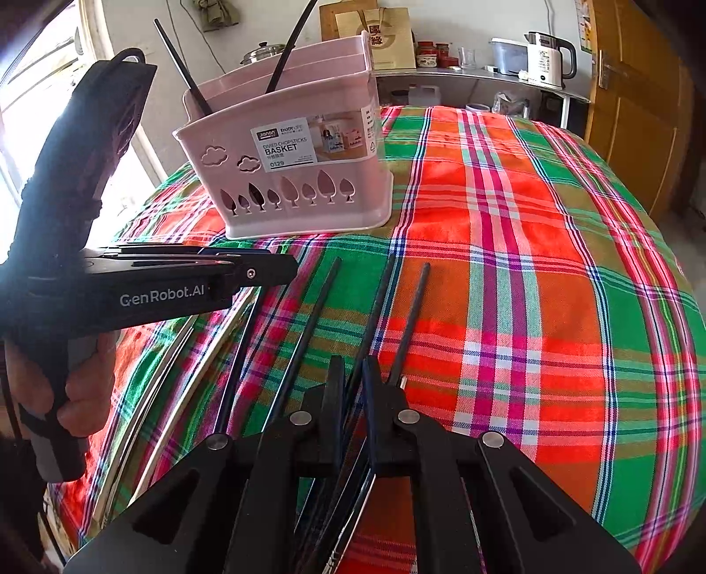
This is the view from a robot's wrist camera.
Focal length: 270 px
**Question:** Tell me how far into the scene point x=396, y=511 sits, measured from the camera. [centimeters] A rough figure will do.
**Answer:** ~8 cm

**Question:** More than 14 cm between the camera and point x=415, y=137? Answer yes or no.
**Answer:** yes

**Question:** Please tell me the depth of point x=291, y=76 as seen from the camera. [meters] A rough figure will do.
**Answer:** ~0.14 m

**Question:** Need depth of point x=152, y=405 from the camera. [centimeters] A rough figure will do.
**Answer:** ~13 cm

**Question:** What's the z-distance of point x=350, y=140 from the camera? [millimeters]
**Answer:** ~143 mm

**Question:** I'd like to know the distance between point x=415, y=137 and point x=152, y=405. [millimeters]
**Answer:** ~378 mm

